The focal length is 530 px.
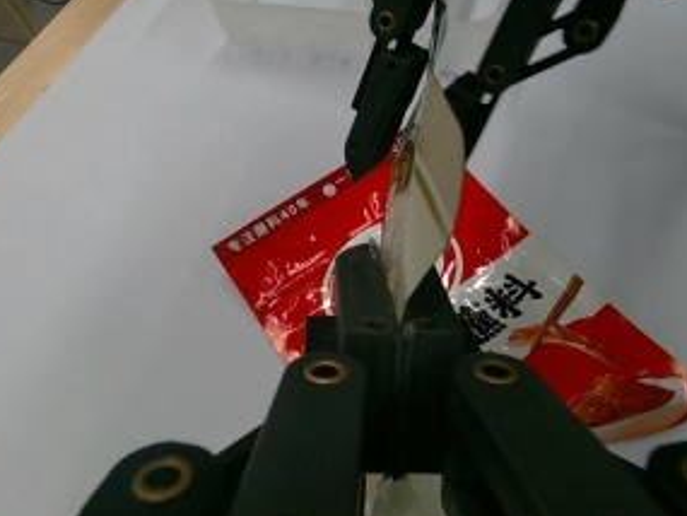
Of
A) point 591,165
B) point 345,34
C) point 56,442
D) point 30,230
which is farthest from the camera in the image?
point 345,34

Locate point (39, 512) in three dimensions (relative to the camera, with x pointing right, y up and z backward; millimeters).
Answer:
(-155, -130, -260)

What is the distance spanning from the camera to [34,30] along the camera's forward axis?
4.873 ft

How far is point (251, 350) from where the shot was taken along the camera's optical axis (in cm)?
29.3

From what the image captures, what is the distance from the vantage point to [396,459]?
0.274 ft

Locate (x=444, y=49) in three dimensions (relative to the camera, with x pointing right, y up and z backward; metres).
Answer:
(0.070, 0.145, -0.366)

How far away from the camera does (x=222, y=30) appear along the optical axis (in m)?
0.440

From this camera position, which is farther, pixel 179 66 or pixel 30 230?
pixel 179 66

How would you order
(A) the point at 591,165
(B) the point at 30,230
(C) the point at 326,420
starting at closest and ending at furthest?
(C) the point at 326,420 → (A) the point at 591,165 → (B) the point at 30,230

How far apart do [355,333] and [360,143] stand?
10.1 cm

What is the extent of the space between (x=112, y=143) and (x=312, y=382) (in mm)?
375

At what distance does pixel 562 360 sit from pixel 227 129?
27.2cm

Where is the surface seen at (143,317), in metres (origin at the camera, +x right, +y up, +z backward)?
(-0.121, -0.036, -0.311)

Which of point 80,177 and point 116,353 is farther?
point 80,177

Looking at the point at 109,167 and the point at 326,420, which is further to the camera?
the point at 109,167

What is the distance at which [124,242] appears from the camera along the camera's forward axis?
34.1 centimetres

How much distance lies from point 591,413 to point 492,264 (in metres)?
0.095

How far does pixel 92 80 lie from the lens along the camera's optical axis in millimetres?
428

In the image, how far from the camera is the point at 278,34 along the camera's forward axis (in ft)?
1.324

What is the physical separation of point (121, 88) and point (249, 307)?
242 millimetres

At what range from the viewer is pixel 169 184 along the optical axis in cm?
36.2

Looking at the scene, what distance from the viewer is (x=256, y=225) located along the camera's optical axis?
311mm

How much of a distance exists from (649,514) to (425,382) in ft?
0.122
